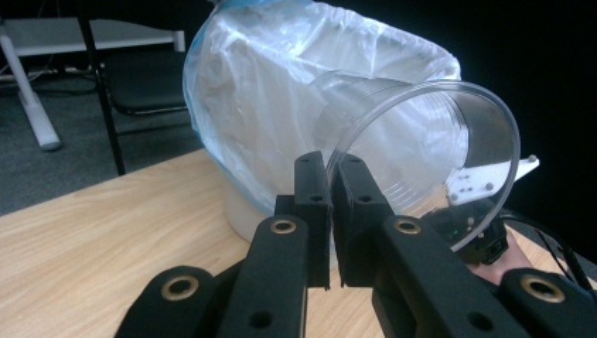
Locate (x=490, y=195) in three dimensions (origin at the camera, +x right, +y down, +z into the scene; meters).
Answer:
(0.109, 0.015, 0.174)

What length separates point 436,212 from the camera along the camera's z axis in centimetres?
18.2

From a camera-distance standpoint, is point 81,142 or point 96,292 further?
point 81,142

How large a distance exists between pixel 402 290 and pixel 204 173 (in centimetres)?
42.7

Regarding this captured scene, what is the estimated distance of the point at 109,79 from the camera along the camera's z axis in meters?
0.936

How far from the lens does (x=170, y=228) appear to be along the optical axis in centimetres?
37.2

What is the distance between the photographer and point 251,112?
0.781 feet

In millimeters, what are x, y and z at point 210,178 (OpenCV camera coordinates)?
(-130, 15, 449)

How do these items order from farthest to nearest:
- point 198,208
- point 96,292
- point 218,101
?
point 198,208 > point 96,292 > point 218,101

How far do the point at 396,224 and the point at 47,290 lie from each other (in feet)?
1.191

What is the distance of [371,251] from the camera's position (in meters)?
0.081

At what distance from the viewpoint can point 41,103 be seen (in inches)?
59.55

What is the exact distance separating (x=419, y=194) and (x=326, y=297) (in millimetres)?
202

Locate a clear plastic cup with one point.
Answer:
[429, 161]

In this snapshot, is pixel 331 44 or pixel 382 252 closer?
pixel 382 252

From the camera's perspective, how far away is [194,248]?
1.175 ft

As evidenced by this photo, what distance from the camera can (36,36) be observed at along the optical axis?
1378mm

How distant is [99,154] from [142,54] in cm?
50.2
